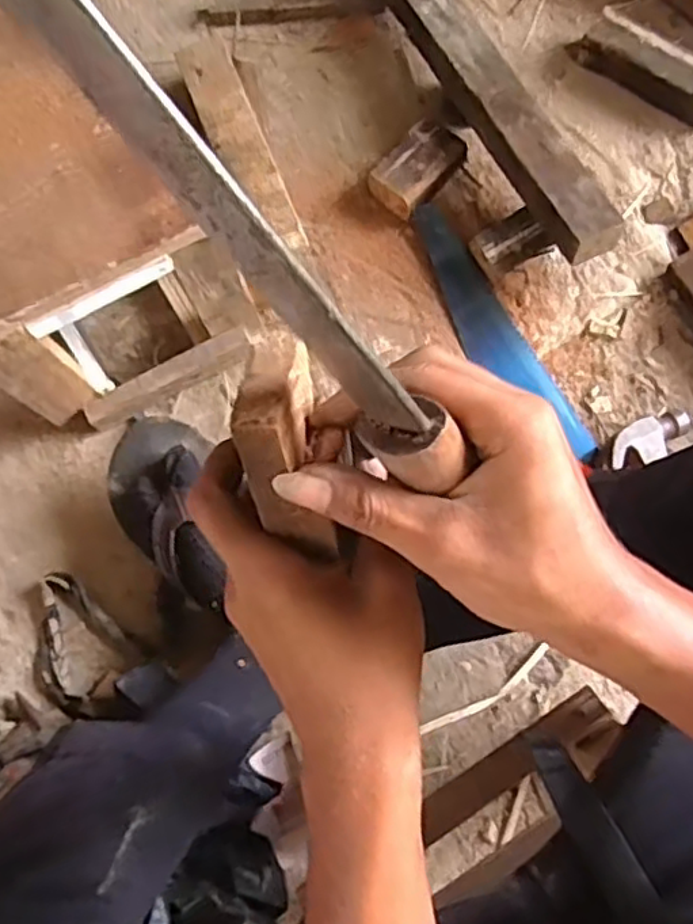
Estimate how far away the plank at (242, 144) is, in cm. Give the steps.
Opposite edges: (204, 38), (293, 250)
Actual span ≈ 23.8 cm
Span in the image = √((293 − 204)² + (250 − 38)²) = 230 px
Focal length ≈ 780 px
Distance from the camera = focal length × actual span / span in the image = 780 × 23.8 / 230 = 80.7 cm
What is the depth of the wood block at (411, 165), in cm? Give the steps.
Opposite edges: (453, 129), (379, 203)
Actual span ≈ 11.6 cm
Span in the image = √((453 − 379)² + (203 − 129)²) = 105 px
Distance from the camera = focal length × actual span / span in the image = 780 × 11.6 / 105 = 86.2 cm
